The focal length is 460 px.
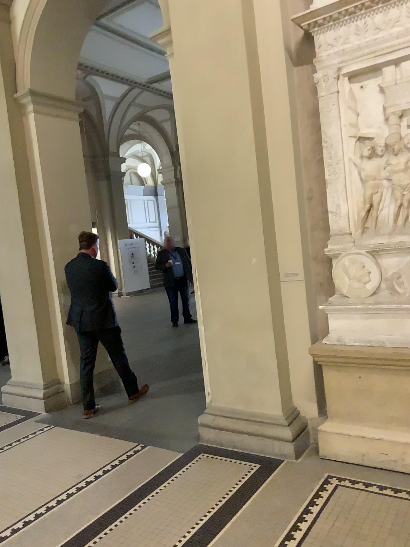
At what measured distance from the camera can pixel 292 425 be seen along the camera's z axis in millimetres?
3182

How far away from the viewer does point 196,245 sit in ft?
11.4

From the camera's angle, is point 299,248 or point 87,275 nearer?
point 299,248

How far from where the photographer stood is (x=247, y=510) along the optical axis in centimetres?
253

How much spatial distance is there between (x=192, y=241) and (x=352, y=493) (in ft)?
6.48

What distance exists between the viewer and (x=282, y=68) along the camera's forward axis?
123 inches

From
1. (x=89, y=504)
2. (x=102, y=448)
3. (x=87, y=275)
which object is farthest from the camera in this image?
(x=87, y=275)

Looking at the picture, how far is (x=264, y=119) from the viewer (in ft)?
10.4

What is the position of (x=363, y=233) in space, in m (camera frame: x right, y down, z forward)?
(1.02, -0.25, 2.95)

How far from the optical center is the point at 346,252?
2.98 metres

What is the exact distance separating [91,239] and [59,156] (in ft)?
3.76

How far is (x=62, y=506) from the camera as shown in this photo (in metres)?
2.80

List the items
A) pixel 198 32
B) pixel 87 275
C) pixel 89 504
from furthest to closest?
1. pixel 87 275
2. pixel 198 32
3. pixel 89 504

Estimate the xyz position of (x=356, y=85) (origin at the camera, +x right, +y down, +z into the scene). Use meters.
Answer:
(0.95, -1.18, 2.87)

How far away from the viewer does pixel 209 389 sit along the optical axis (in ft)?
11.6

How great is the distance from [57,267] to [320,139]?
9.76ft

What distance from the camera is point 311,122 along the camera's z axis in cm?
319

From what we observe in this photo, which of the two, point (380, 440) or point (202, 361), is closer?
point (380, 440)

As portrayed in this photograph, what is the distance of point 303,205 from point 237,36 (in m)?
1.23

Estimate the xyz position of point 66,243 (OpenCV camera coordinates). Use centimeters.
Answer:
(-151, -31, 491)

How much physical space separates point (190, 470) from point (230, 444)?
40 centimetres

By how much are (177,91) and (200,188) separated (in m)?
0.73

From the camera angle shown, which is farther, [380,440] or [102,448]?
[102,448]
